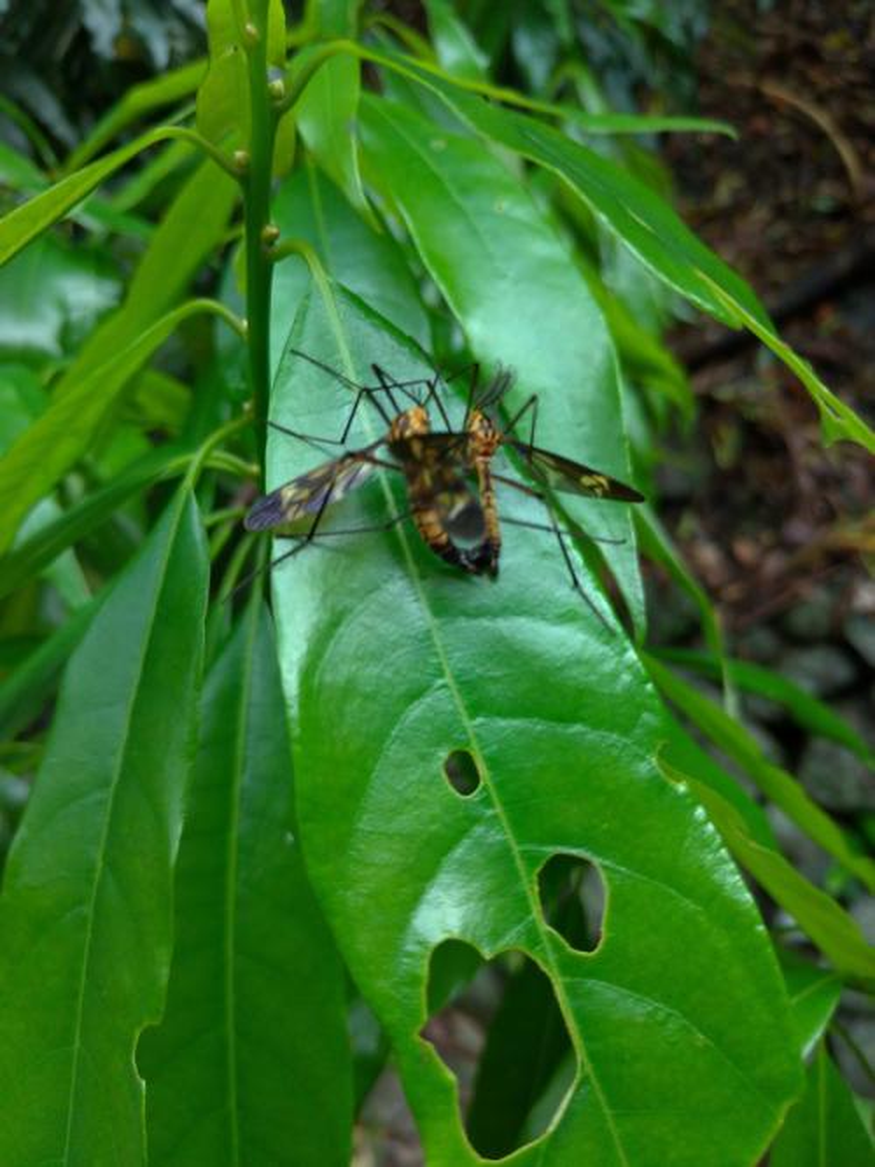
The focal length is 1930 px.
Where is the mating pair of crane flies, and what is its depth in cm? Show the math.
Location: (434, 473)
Edges: (263, 497), (641, 497)
Size in pixels = 641 − 263 = 378 px
Actual size ≈ 4.1 cm
Depth = focal length × actual size / size in pixels = 1930 × 4.1 / 378 = 20.9 cm
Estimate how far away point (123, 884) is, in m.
0.211
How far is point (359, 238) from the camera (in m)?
0.243
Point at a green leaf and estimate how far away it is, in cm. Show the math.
Location: (510, 301)
Edges: (384, 102), (641, 627)
Size in pixels = √((641 − 384)² + (627 − 102)²) = 585 px
Actual size ≈ 6.8 cm
Depth = focal length × actual size / size in pixels = 1930 × 6.8 / 585 = 22.4 cm
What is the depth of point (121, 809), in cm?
21.6
